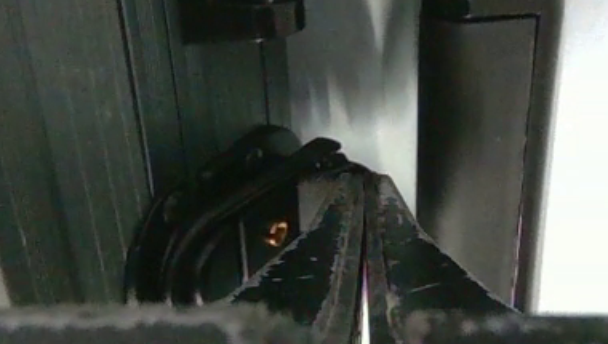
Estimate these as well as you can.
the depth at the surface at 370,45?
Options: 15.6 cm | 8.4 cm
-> 15.6 cm
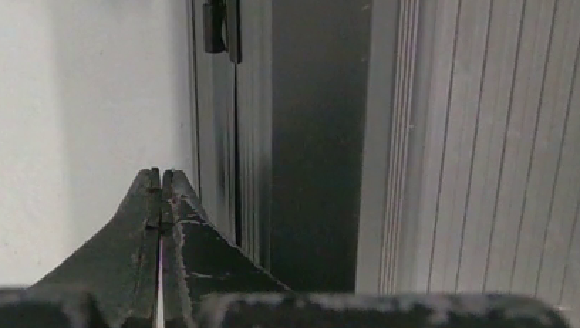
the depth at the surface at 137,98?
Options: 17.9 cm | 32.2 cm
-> 17.9 cm
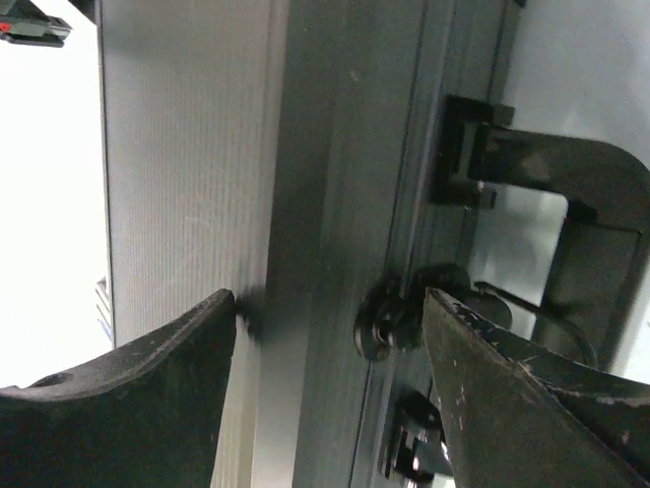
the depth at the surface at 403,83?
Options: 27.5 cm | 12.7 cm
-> 12.7 cm
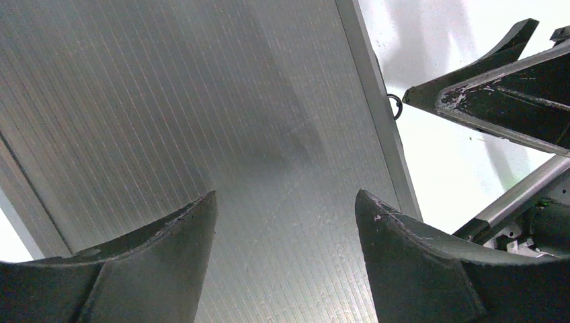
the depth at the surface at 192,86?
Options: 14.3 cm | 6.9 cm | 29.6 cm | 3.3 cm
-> 14.3 cm
